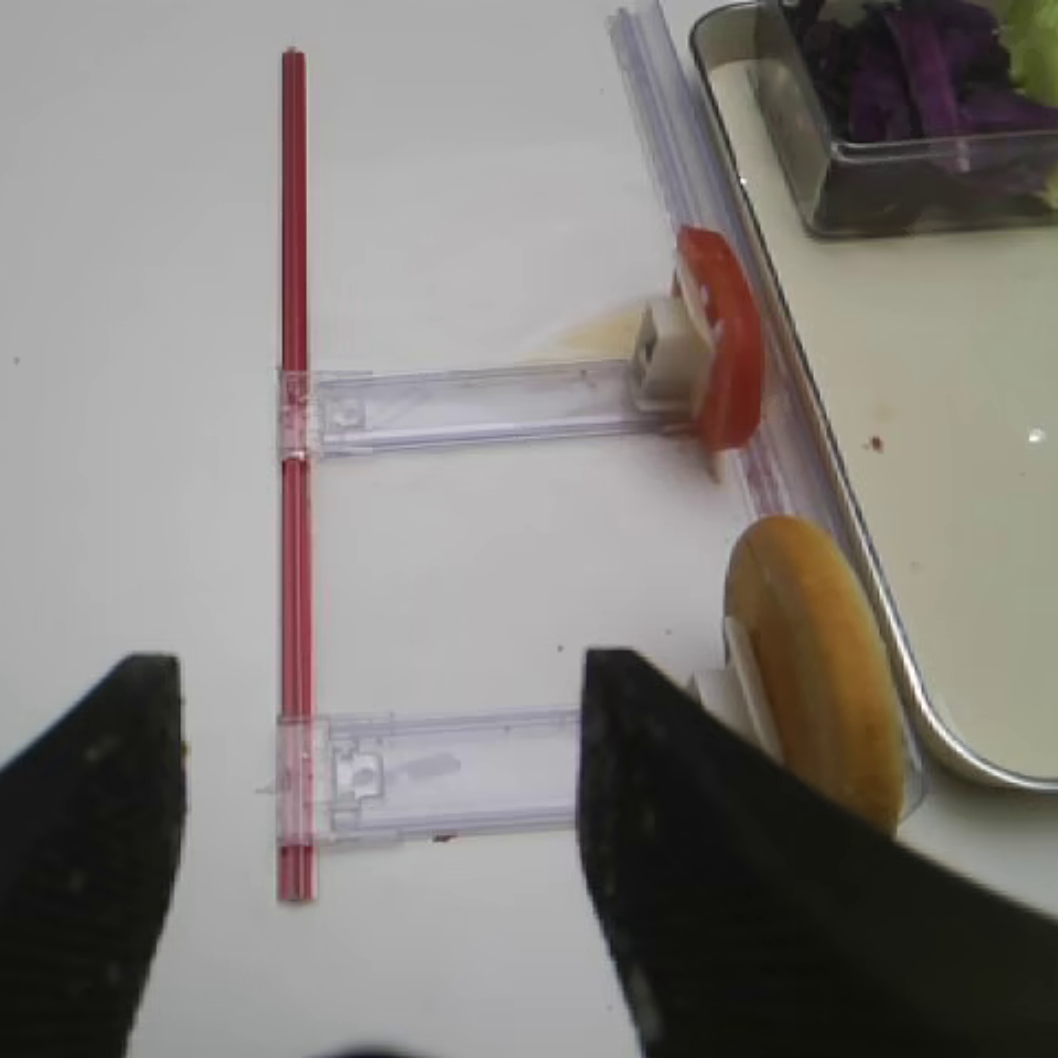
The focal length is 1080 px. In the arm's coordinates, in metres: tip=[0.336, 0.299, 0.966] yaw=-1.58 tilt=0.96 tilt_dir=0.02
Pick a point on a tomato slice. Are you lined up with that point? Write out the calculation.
Tomato slice: pixel (728, 419)
Where the gripper would land if lowered straight down: (401, 1013)
Offset right in the picture ≈ 0.114 m
Offset up in the picture ≈ 0.176 m
Picture right, in the arm's axes = (cos(yaw), sin(yaw)) = (cos(-1.58), sin(-1.58)) = (-0.009, -1.000)
Picture up, in the arm's axes = (-sin(yaw), cos(yaw)) = (1.000, -0.009)
Move = offset right · picture right + offset up · picture up = 0.114 · (-0.009, -1.000) + 0.176 · (1.000, -0.009) = (0.175, -0.116) m
Goal = tip + move = (0.336, 0.299) + (0.175, -0.116) = (0.511, 0.183) m
Distance to move = √(0.175² + (-0.116)²) = 0.210 m
Lined up (within 0.02 m)? 0.210 ≥ 0.02, so no
